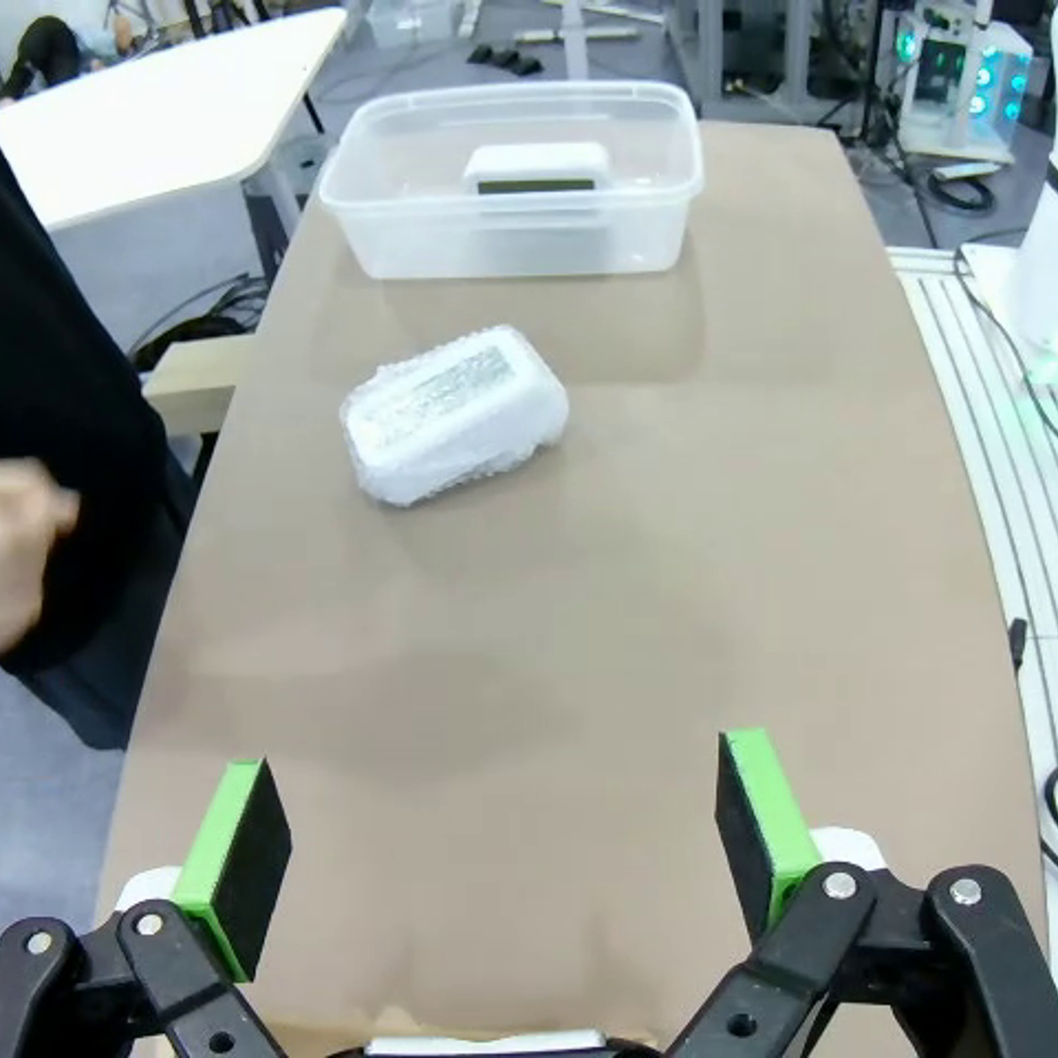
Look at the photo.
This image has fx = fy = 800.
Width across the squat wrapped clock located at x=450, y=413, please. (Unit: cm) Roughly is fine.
Approximately 10 centimetres.
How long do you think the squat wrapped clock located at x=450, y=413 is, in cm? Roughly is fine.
15 centimetres end to end.
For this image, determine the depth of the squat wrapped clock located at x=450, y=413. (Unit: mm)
It's roughly 539 millimetres from the lens.
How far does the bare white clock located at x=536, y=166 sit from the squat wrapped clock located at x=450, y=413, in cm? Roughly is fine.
~30 centimetres
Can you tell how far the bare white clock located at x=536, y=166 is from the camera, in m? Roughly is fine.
0.68 metres from the camera.
